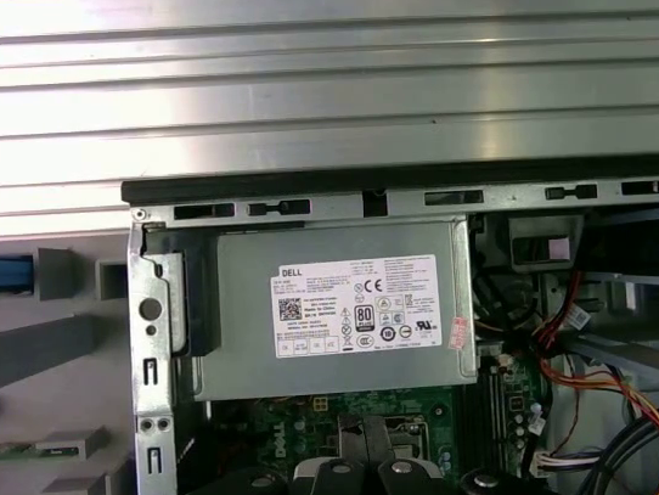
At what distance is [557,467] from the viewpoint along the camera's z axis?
323 millimetres

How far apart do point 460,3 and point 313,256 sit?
11.27 inches

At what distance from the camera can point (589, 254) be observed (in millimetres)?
316

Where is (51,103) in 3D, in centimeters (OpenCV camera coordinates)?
(-22.1, -11.4, 38.1)

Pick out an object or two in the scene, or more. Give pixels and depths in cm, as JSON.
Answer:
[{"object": "power supply", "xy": [334, 305], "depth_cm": 22.2}]

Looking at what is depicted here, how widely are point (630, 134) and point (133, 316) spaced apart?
1.302ft

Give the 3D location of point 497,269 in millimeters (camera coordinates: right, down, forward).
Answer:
(131, 17, 373)

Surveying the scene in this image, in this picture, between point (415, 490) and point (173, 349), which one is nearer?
point (415, 490)

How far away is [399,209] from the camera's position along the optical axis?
21.5 centimetres

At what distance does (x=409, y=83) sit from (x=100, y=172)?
0.842 feet

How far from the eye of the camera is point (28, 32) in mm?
382

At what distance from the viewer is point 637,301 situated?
37.0cm

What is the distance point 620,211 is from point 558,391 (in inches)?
6.06

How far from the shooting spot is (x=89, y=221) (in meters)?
0.379

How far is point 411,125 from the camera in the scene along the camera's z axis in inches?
15.18

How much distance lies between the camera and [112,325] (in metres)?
0.372

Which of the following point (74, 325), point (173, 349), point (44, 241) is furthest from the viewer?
point (44, 241)

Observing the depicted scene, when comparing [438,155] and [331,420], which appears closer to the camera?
[331,420]
